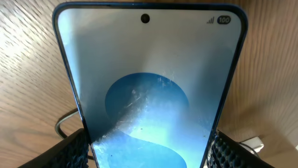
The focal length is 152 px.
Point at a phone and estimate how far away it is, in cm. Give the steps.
Location: (149, 70)
Edges: (71, 84), (229, 84)
Apparent size = 229 - 71 = 158 px
True size ~ 7.4 cm
Distance = focal length * true size / apparent size = 152 * 7.4 / 158 = 7.1 cm
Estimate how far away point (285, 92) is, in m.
0.288
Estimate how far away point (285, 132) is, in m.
0.489
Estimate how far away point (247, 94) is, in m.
0.264
